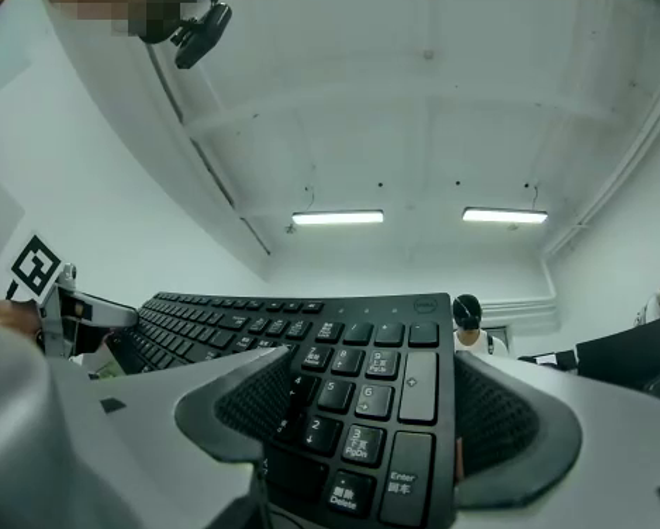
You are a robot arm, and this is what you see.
How much more remote from the camera is the surface at (434, 189) than the surface at (422, 134) in m? Format: JSON -> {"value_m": 0.63}
Who is nearer to the camera, the surface at (535, 128) or the surface at (531, 237)? Format: JSON -> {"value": "surface at (535, 128)"}
Say the depth of the surface at (549, 120). (in m) Format: JSON -> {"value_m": 1.29}
Can you estimate how far the surface at (549, 120) is from the surface at (287, 131) in m? Format: JSON -> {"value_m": 3.16}
How far would I have to move to get from the surface at (422, 134) to the surface at (535, 128) in a straight line in m? Format: JSON -> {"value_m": 1.41}
The surface at (279, 110) — depth in m? Format: JSON -> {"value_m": 1.99}
Give the depth of the surface at (287, 131) relative to the camera. (in m) Format: JSON -> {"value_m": 2.34}
Using depth, how far is the surface at (434, 189) from the surface at (279, 110) in m? Format: JSON -> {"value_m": 2.24}
